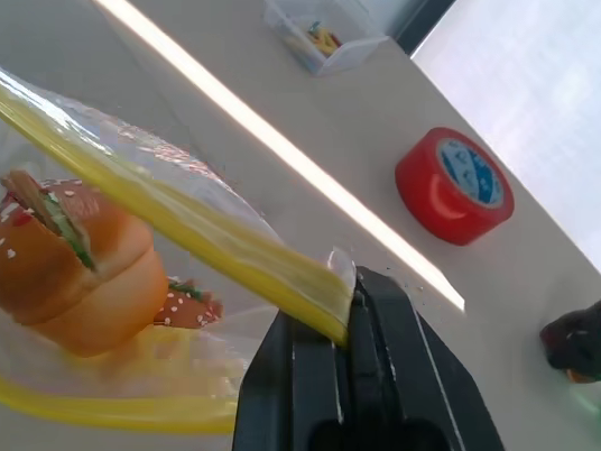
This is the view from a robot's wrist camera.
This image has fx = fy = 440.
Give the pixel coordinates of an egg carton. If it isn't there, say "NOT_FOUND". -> NOT_FOUND
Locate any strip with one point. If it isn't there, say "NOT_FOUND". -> x=219, y=245
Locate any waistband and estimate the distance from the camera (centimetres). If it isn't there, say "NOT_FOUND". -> NOT_FOUND
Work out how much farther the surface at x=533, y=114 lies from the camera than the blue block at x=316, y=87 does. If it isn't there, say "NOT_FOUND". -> NOT_FOUND
